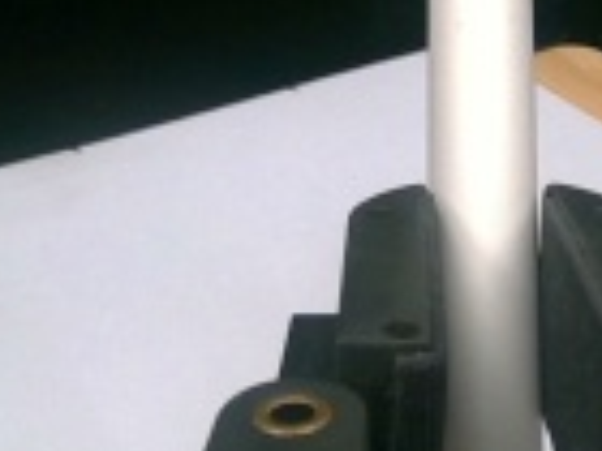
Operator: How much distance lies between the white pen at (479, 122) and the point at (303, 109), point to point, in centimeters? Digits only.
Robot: 43.7
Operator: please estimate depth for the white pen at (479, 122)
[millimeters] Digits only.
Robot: 89
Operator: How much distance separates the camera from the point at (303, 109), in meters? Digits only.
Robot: 0.523
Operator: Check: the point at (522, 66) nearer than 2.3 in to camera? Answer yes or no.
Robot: No.
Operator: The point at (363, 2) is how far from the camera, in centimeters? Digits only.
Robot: 63.8
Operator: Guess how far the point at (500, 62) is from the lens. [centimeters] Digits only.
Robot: 8.9
